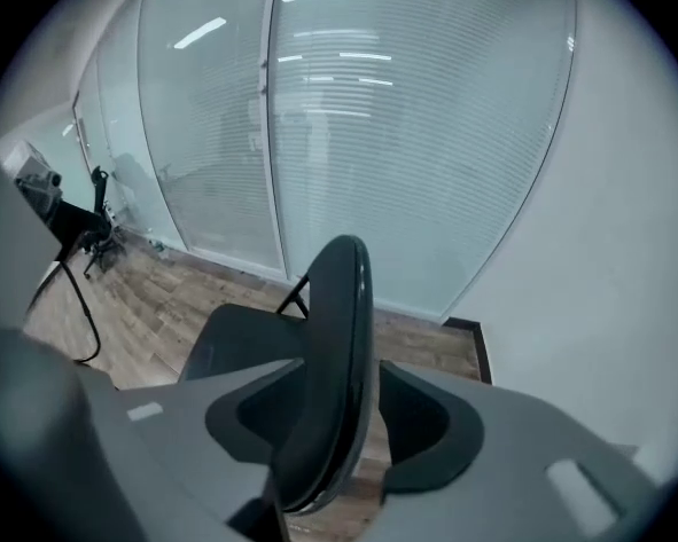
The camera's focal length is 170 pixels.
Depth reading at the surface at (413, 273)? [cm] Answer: 91.7 cm
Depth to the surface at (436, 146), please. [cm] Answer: 51.2 cm
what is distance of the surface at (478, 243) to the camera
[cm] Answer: 69.1 cm
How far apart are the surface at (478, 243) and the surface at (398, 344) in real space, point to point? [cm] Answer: 73.6 cm
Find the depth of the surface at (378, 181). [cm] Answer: 67.0 cm
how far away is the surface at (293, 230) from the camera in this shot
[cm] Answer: 96.3 cm
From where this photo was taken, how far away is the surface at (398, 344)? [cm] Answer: 99.1 cm
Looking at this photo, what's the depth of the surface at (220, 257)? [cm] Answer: 132.3 cm
